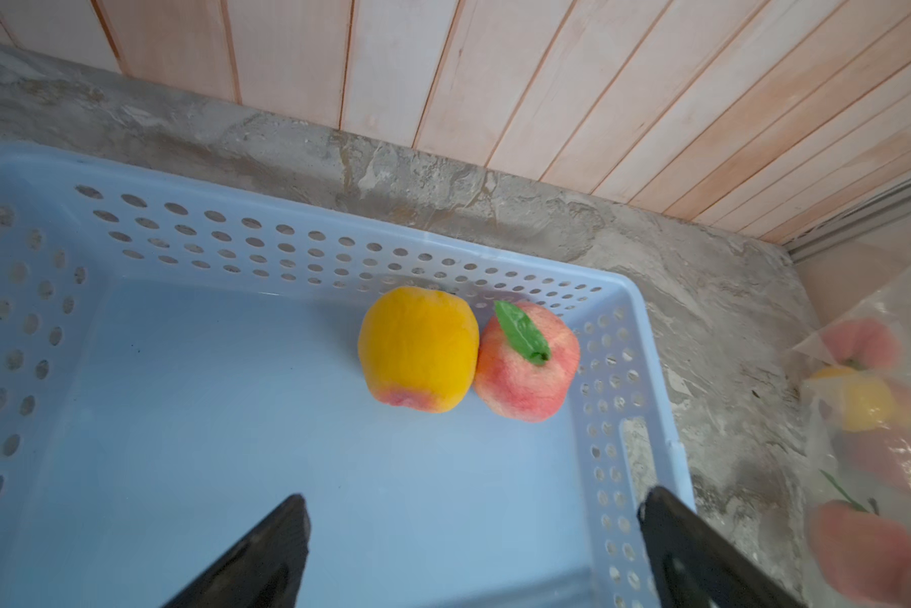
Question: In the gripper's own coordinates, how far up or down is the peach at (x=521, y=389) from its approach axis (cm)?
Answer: 4.5 cm down

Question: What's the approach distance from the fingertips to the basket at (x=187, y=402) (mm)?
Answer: 80 mm

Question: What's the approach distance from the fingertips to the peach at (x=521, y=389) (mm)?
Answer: 102 mm

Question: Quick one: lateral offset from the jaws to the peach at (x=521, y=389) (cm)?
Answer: 2.7 cm right

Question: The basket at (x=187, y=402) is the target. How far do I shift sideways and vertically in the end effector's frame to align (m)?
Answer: 0.156 m left; 0.035 m down

